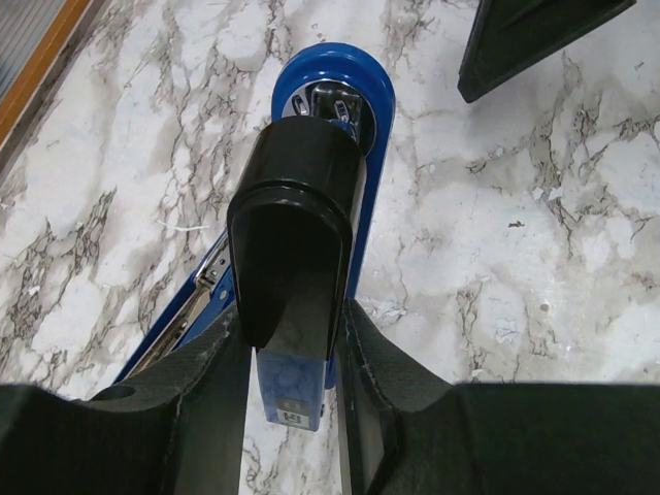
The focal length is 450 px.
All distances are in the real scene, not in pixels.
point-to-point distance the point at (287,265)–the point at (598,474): 3.0 in
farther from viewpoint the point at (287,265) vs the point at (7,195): The point at (7,195)
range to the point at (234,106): 13.7 in
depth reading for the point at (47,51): 14.9 in
